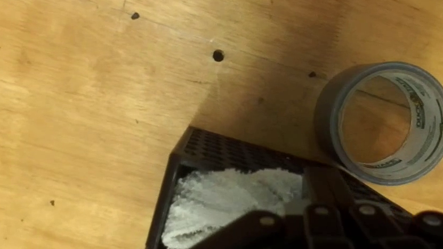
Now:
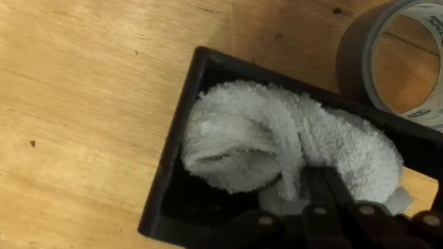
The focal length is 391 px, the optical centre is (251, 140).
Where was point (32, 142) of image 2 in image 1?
[52, 202]
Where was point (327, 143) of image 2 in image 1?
hidden
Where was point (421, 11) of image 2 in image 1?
[387, 74]
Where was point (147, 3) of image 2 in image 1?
[144, 80]
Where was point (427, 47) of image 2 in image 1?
[398, 100]
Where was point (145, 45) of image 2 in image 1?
[143, 115]
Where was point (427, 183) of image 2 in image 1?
hidden
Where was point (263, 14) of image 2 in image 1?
[246, 82]
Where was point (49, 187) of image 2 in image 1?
[67, 239]
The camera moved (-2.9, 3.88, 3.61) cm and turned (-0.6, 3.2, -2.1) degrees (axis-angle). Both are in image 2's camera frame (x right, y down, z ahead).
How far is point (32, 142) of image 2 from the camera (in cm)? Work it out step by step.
Match in image 1: (52, 202)
Lens distortion: small
Without the rotation = (52, 202) rotated by (0.6, -3.2, 2.1) degrees = (22, 192)
Disparity in y = 192 - 142 = 50 px
Pixels from centre = 192 - 140 = 52 px
Depth = (focal length * move down - pixels from centre * move ahead) / disparity = (391 * 3.88 - 52 * 3.61) / 50 = (1517.08 - 187.72) / 50 = 1329.36 / 50 = 26.6 cm
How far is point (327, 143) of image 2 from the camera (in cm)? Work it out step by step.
Match in image 1: hidden, so can't triangulate
Depth by eye ≈ 16.9 cm
